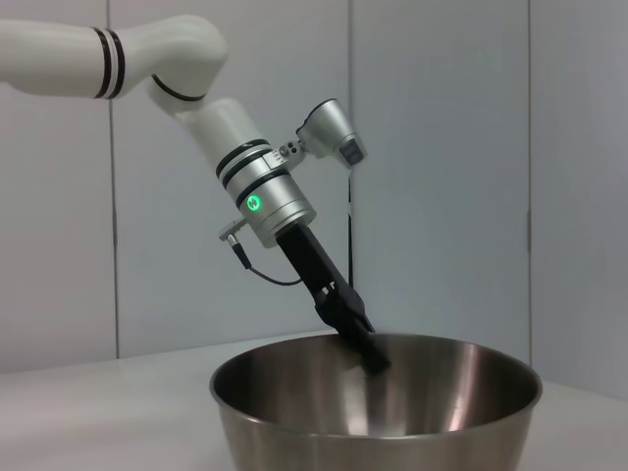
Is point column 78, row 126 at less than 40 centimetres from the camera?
no
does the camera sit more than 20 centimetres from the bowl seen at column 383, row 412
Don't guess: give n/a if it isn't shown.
yes
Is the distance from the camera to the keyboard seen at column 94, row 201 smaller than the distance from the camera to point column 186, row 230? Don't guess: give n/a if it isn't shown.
n/a
